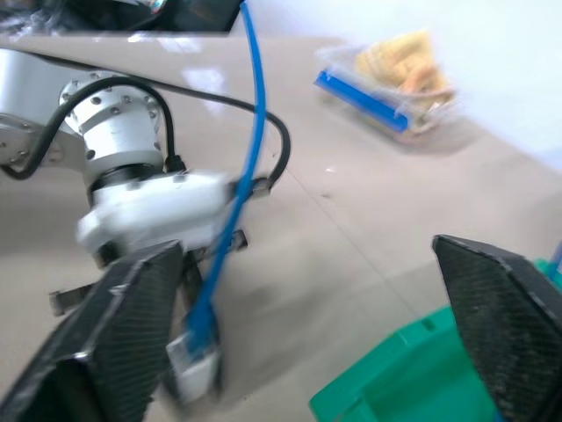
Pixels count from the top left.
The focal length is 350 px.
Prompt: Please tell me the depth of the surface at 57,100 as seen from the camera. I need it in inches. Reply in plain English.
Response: Depth: 7.8 in.

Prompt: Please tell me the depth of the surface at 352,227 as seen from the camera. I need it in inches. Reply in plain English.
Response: Depth: 12.9 in.

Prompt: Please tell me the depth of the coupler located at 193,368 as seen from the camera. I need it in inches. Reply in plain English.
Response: Depth: 6.9 in.

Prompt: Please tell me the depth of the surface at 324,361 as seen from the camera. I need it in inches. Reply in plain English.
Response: Depth: 9.0 in.

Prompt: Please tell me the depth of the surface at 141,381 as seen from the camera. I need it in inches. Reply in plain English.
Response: Depth: 2.8 in.

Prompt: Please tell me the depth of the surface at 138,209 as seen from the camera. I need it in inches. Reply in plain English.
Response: Depth: 5.6 in.

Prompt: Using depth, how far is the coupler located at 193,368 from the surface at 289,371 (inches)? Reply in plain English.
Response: ~2.7 in

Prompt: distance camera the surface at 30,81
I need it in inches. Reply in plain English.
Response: Its depth is about 7.5 in.

